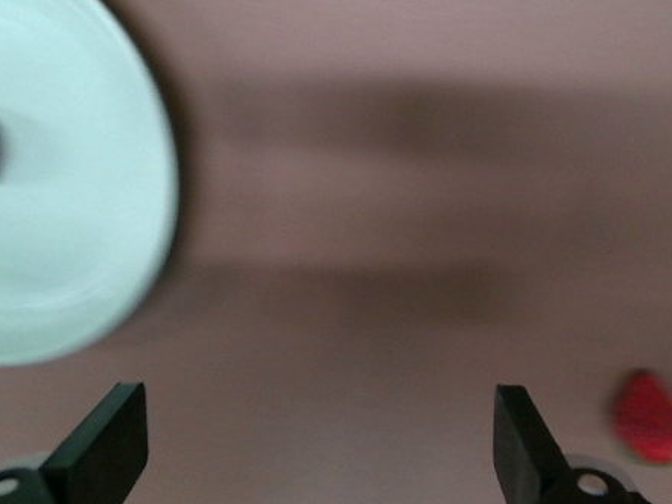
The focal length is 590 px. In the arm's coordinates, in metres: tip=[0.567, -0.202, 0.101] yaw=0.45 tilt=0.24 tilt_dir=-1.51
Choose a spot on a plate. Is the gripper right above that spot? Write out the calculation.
Plate: at (11, 270)
Spot straight below the gripper: (357, 239)
Offset right in the picture ≈ -0.167 m
Offset up in the picture ≈ -0.017 m
Picture right, in the arm's axes = (cos(yaw), sin(yaw)) = (cos(0.45), sin(0.45)) = (0.900, 0.435)
Picture up, in the arm's axes = (-sin(yaw), cos(yaw)) = (-0.435, 0.900)
Move = offset right × picture right + offset up × picture up = -0.167 × (0.900, 0.435) + (-0.017) × (-0.435, 0.900) = (-0.143, -0.088) m
New position = tip + move = (0.567, -0.202) + (-0.143, -0.088) = (0.424, -0.290) m
Length of the move = √((-0.143)² + (-0.088)²) = 0.168 m
Lined up (within 0.02 m)? 0.168 ≥ 0.02, so no
